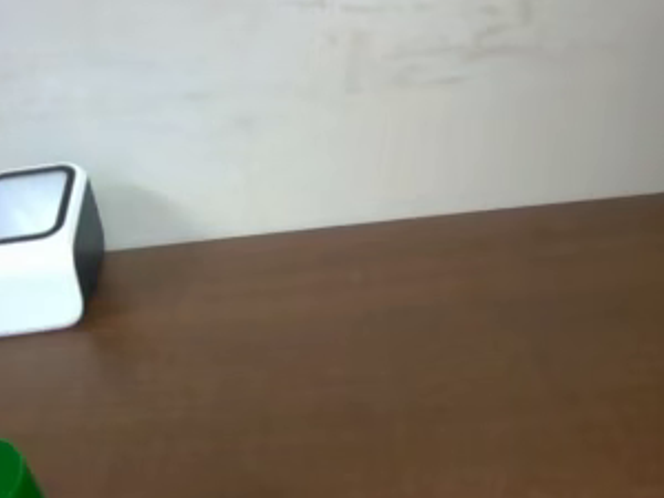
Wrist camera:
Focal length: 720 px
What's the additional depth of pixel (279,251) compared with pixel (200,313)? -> 8.1 cm
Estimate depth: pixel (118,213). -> 63.8 cm
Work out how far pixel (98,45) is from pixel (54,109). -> 6.7 cm
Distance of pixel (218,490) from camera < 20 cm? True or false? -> false
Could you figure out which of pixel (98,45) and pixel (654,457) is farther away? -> pixel (98,45)
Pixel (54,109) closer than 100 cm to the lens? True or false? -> true
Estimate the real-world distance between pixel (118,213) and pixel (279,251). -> 15.2 cm
